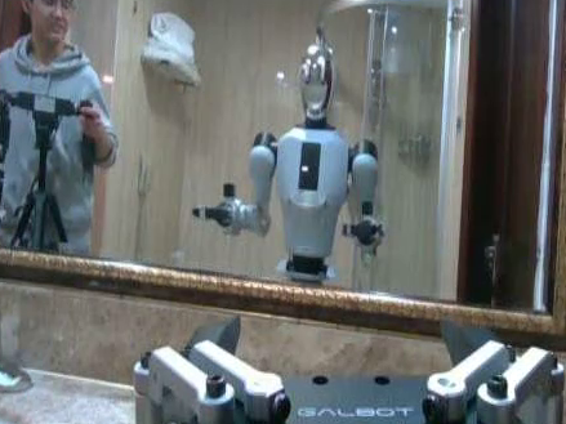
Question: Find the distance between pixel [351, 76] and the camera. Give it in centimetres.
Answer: 256.4 centimetres

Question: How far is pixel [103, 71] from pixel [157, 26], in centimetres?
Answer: 44.0 centimetres

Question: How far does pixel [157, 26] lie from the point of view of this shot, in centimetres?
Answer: 241.9 centimetres

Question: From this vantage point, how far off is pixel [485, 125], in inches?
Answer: 62.7 inches

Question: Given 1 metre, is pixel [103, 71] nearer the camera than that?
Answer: no

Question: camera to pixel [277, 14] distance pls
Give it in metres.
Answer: 2.827 metres

